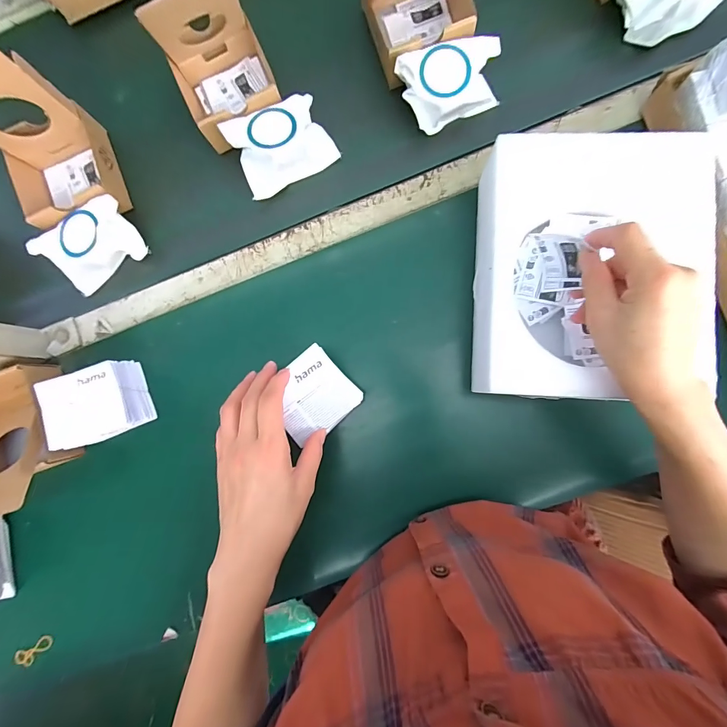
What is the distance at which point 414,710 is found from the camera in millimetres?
186

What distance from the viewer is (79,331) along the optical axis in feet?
1.410

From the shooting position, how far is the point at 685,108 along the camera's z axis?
348 mm

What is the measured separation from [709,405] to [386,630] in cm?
28.2

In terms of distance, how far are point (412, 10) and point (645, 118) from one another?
289mm

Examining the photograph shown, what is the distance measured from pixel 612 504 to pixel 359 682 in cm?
39.4

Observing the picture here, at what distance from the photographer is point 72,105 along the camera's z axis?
15.60 inches

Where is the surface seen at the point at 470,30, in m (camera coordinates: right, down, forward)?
(0.112, -0.349, 0.376)

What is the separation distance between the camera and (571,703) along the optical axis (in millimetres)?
173

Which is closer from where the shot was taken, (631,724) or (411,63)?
(631,724)

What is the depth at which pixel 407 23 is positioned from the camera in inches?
16.58

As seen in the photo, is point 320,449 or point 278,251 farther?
point 278,251

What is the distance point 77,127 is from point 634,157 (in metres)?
0.583

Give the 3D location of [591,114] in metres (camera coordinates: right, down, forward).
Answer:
(0.251, -0.275, 0.395)

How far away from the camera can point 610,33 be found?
40.6 centimetres

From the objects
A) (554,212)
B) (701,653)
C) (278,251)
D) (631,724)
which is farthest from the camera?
(278,251)

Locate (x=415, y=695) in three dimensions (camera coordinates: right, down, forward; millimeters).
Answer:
(28, 177, 191)

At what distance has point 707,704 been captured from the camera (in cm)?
16.3

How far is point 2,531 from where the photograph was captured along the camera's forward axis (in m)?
0.405

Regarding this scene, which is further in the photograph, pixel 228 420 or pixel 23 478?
pixel 23 478

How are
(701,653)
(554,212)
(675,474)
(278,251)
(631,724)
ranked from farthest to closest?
(278,251) → (554,212) → (675,474) → (701,653) → (631,724)

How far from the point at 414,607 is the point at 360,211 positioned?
382 mm

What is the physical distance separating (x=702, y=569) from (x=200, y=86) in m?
0.704
